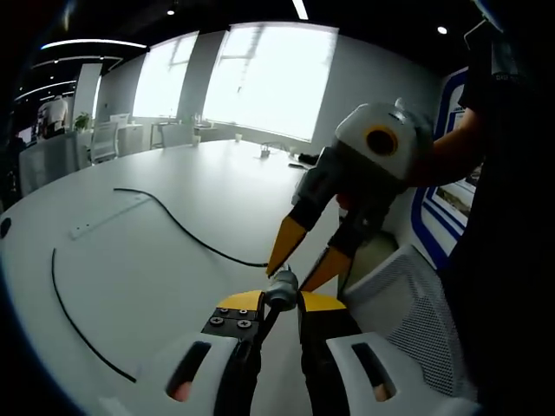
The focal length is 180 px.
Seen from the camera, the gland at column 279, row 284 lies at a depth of 114 mm.
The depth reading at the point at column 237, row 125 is 2471 mm.
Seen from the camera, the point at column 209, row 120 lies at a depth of 2636 mm.
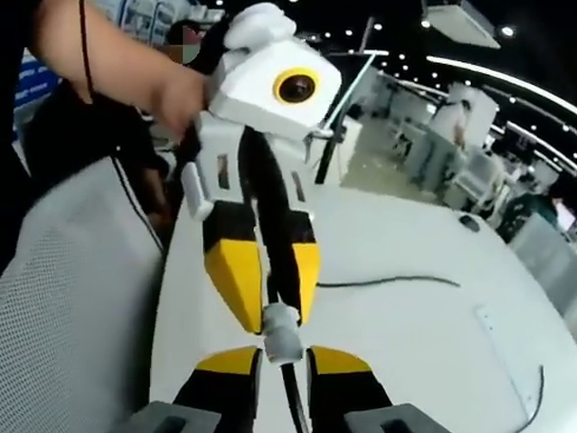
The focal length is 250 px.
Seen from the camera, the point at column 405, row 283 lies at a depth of 422 mm.
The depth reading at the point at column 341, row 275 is 403 mm.
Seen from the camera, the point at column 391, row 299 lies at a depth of 382 mm.
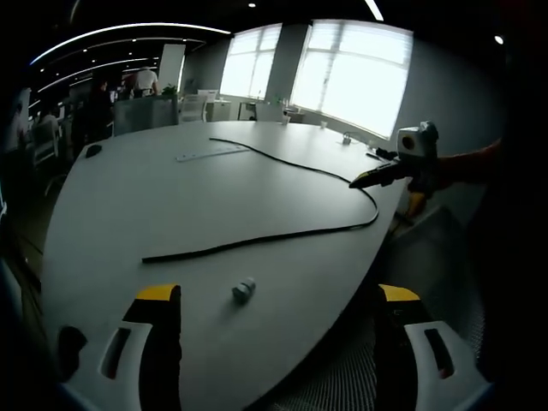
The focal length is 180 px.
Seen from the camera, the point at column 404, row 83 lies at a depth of 1512 mm.
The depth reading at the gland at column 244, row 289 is 211 mm.
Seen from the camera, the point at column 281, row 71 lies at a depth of 2759 mm.
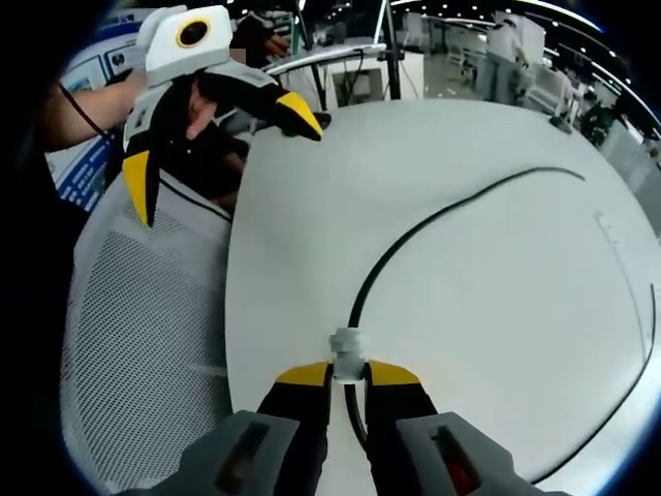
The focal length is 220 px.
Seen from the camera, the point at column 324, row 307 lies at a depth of 185 mm.
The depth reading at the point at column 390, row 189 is 248 mm.
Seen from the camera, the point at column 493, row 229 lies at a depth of 197 mm.
